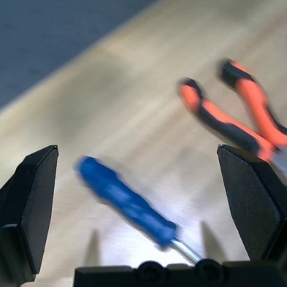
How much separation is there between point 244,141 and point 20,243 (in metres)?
0.180

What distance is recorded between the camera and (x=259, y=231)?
0.094 metres

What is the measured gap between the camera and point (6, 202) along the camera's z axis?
8.4 centimetres

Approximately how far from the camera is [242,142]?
0.220 m

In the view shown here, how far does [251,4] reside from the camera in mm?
313

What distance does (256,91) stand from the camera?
0.240m

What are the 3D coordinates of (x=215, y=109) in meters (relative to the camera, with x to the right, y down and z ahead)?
(0.057, -0.027, 0.233)

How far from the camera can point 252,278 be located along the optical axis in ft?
0.200

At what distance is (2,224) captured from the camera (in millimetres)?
76

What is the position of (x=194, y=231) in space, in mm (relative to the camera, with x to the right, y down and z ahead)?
(34, 60, 194)

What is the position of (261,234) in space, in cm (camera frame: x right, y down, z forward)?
(3.8, 2.9, 9.3)

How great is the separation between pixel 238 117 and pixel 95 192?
0.430 feet

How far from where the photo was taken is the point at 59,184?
21.8 centimetres

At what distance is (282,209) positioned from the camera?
8.4cm
